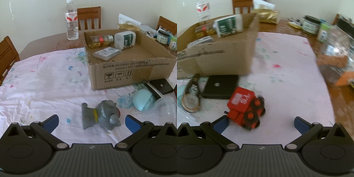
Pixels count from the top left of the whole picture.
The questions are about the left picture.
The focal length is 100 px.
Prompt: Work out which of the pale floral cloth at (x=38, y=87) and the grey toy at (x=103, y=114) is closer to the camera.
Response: It looks like the grey toy is nearer.

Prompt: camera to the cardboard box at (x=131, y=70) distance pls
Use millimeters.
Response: It's about 212 millimeters away.

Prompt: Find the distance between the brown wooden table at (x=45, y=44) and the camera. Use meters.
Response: I'd estimate 0.491 meters.

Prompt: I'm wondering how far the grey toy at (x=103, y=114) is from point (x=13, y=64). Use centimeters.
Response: It comes to 48.7 centimeters.

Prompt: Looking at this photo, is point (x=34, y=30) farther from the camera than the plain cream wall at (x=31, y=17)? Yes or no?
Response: yes

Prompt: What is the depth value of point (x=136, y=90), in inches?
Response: The depth is 9.3 inches.

